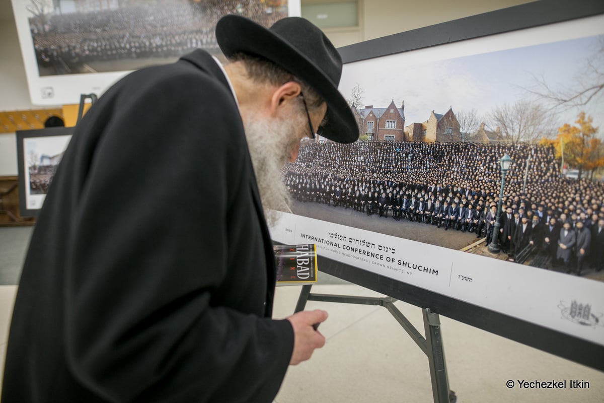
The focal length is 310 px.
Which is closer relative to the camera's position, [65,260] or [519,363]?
[65,260]

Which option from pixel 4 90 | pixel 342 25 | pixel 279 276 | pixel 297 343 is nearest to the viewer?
pixel 297 343

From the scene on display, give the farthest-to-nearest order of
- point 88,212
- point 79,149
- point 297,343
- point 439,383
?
point 439,383 > point 297,343 > point 79,149 > point 88,212

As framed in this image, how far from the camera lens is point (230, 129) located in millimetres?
474

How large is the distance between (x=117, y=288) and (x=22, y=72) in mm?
5997

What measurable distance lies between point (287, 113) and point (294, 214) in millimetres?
512

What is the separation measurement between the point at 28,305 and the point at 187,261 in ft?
1.20

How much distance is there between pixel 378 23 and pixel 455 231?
3381 millimetres

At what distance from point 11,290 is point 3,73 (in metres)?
4.32

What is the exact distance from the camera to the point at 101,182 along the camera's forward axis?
1.31 ft

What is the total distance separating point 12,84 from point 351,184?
19.2ft

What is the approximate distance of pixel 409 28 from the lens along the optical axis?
3395 millimetres

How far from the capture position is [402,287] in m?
0.85

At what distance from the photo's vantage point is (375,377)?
1.14 metres

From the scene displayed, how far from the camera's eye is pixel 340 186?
1.03 metres

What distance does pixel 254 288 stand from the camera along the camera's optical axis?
0.58m

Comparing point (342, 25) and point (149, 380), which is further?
point (342, 25)

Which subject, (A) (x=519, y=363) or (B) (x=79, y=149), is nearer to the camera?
(B) (x=79, y=149)

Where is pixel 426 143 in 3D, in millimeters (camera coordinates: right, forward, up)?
(327, 822, 153)

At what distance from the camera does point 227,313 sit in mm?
511

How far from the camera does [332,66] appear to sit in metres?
0.72

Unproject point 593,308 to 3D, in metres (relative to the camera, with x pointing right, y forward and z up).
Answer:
(0.55, 0.59, -0.20)

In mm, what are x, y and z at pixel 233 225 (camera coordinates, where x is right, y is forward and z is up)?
(-112, 513, -39)
